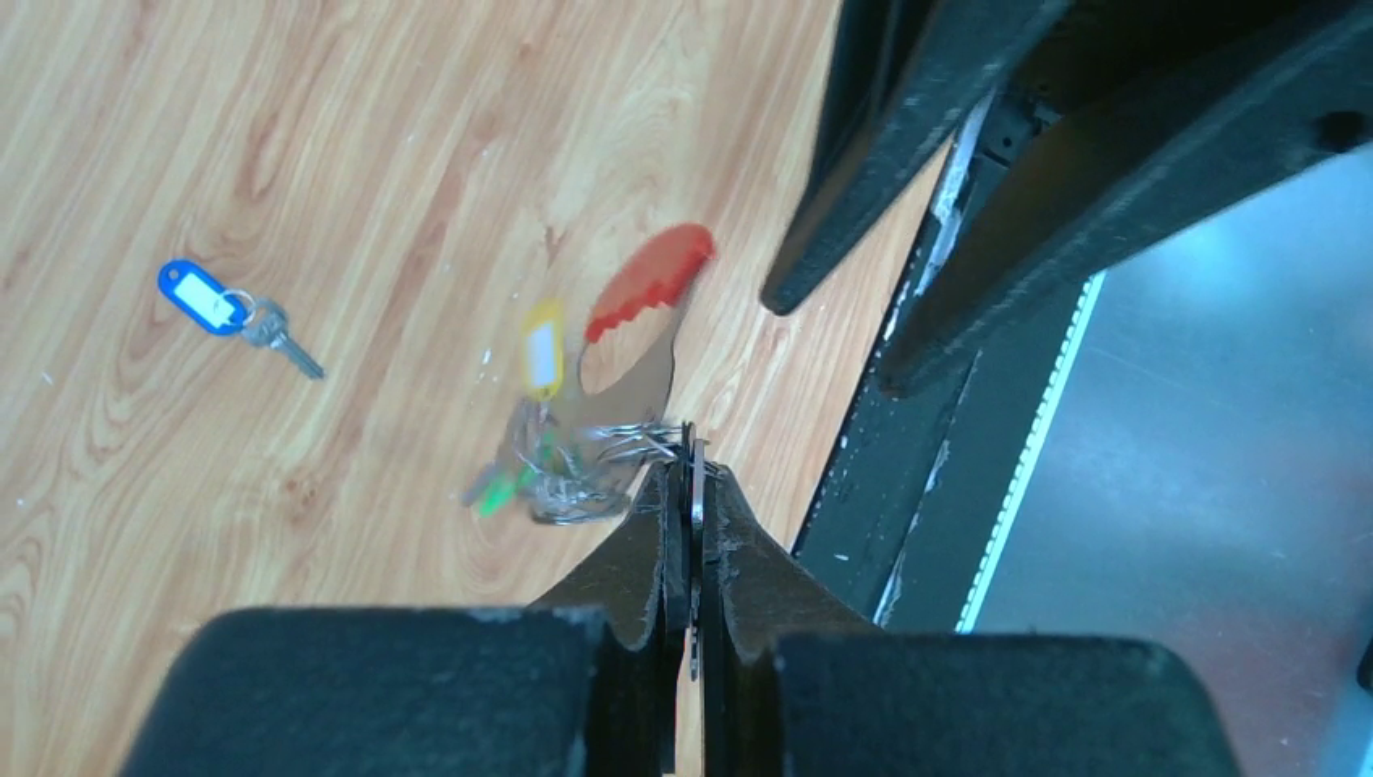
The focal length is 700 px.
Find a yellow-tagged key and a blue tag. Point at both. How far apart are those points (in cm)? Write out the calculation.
Yellow-tagged key: pixel (546, 316), depth ~ 40.3 cm
Blue tag: pixel (188, 284), depth ~ 36.4 cm
Gap in the image plane ~ 18.1 cm
Depth gap = 40.3 - 36.4 = 3.9 cm
Straight-line distance = sqrt(gap in the image plane**2 + depth gap**2) = sqrt(18.1**2 + 3.9**2) = 18.5 cm
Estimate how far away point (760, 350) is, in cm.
42.8
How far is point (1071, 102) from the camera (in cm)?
14.8
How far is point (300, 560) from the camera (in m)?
0.380
